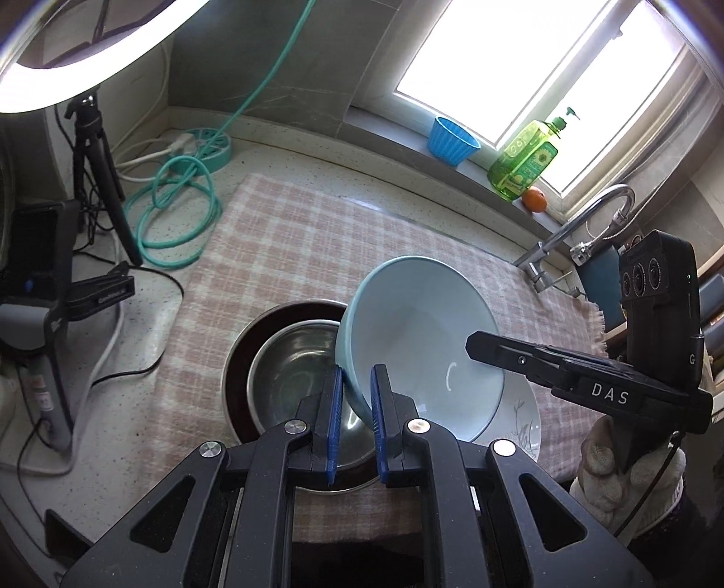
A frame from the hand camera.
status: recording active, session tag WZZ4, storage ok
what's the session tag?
WZZ4
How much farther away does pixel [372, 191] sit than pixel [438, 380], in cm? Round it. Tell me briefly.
My estimate is 32 cm.
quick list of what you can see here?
Bowls, checked cloth, faucet, soap bottle, blue basket, orange fruit, hose or cable coil, tripod, grippers
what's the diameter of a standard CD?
120 mm
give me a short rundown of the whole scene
A kitchen counter by a bright window, with a checked cloth spread over it and several bowls on top. A black gripper is at a tilted bowl in the middle, and a gloved hand holds another gripper marked DAS on the right. A faucet, a soap bottle and some coiled cables are around the edges.
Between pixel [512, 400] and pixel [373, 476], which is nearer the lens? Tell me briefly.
Pixel [373, 476] is closest.
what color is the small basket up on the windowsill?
Bright blue
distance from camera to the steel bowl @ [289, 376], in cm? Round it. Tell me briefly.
Roughly 20 cm from the viewpoint.
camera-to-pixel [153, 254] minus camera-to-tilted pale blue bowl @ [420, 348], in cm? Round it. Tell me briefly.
Just about 9 cm.
